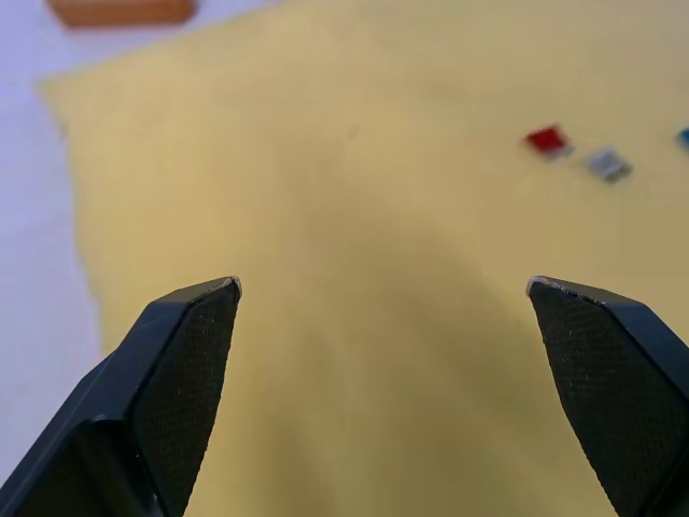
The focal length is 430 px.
what depth is point column 633, row 461 at
Answer in mm.
=> About 67 millimetres.
closer one? point column 157, row 488 / point column 610, row 170
=> Point column 157, row 488.
From this vantage point, how far off is point column 542, row 145? Answer in mm.
=> About 224 millimetres.
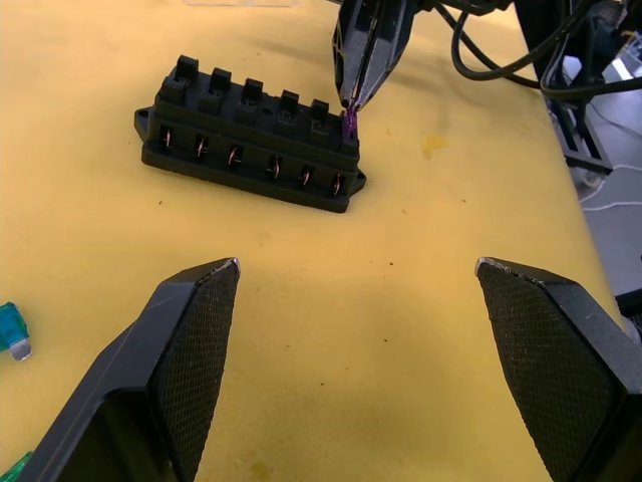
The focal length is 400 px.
what depth is point column 396, row 279 at
Answer in mm.
=> About 170 millimetres.
From this vantage point, how far off is point column 152, row 142? Answer in mm.
=> About 167 millimetres.
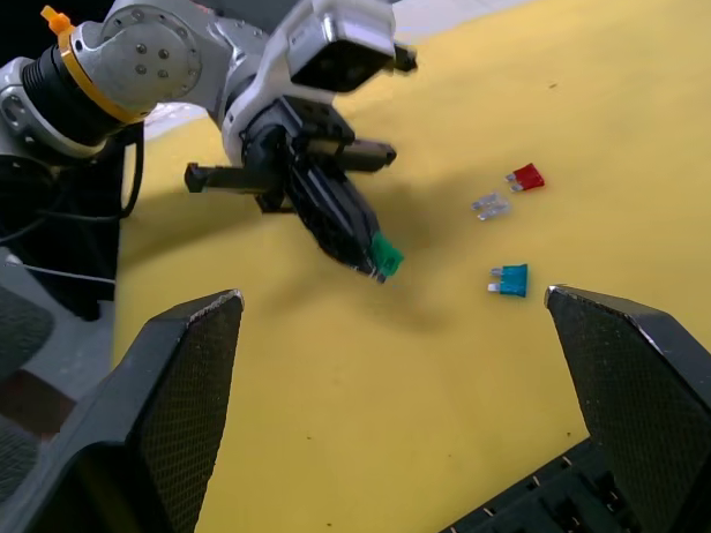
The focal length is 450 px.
what depth is point column 307, row 100 at
Answer in mm.
=> About 243 millimetres.
From this vantage point, how far off is point column 110, row 77? Answer in mm.
=> About 255 millimetres.
